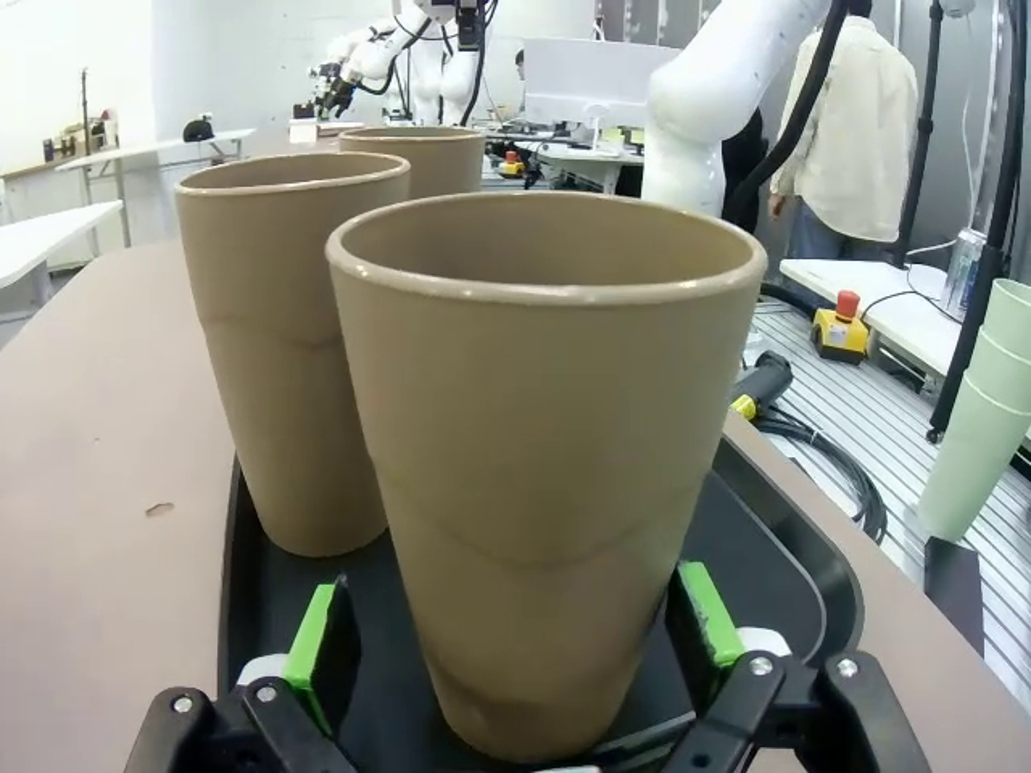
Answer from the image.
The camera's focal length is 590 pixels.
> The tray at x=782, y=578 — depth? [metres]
roughly 0.239 metres
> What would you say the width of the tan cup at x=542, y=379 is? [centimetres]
roughly 6.7 centimetres
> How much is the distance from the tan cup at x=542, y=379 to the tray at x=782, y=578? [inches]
roughly 8.5 inches
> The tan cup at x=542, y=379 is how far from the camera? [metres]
roughly 0.081 metres
